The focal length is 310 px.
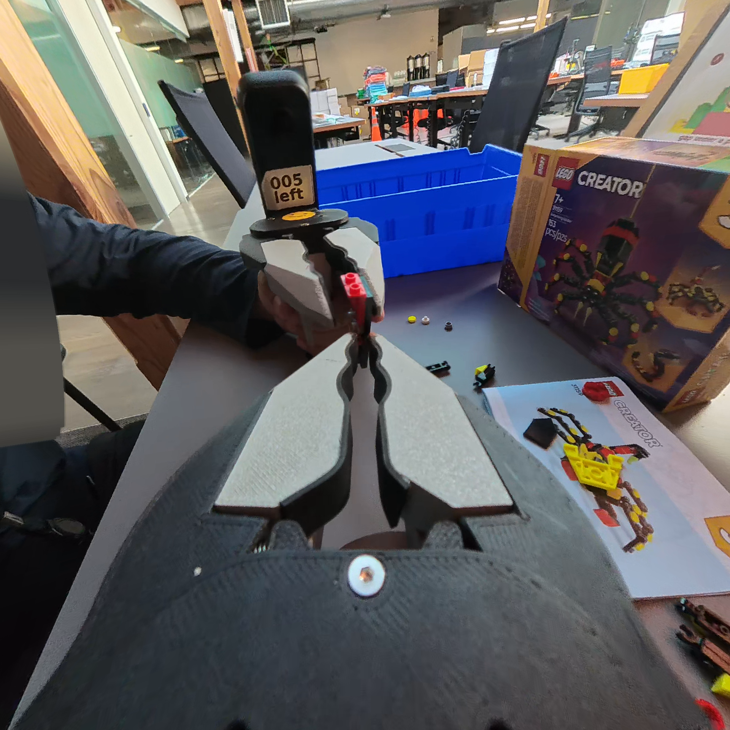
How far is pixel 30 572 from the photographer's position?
268 mm

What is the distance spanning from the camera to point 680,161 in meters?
0.17

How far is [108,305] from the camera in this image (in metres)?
0.36

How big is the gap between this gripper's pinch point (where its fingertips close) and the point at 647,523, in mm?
180

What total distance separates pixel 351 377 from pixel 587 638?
8.5cm

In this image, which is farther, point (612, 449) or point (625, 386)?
point (625, 386)

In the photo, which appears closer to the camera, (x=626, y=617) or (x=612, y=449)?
(x=626, y=617)

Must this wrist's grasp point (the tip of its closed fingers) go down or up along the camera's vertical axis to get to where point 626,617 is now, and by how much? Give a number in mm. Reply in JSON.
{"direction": "down", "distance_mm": 54}

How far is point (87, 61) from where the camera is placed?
3142 mm

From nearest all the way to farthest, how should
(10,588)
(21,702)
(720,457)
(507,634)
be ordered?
(507,634) → (21,702) → (720,457) → (10,588)

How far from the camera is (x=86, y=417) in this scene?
137.8 cm

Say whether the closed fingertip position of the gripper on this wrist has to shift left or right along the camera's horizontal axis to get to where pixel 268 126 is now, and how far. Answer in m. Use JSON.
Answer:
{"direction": "left", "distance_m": 0.063}

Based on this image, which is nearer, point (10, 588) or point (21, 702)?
point (21, 702)

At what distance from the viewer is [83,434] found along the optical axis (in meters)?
1.28

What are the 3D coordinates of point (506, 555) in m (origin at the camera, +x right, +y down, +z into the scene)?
(0.026, 0.035, 0.056)

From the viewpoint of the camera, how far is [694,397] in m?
0.20

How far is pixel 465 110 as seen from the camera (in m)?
3.25

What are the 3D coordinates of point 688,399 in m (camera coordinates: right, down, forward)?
(0.217, 0.023, 0.206)

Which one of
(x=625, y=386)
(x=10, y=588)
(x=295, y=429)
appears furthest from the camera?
(x=10, y=588)

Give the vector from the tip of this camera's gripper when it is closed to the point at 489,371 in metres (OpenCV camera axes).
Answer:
(0.102, 0.019, 0.098)

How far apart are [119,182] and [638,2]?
288.94 inches

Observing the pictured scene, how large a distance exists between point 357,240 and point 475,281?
23.4 centimetres

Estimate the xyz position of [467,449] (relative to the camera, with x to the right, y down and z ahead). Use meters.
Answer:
(0.026, 0.021, 0.077)

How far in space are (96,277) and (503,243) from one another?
0.48 metres

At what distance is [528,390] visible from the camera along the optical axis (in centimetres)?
23.6

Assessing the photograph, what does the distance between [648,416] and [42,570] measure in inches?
20.08

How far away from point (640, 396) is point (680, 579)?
4.78 inches
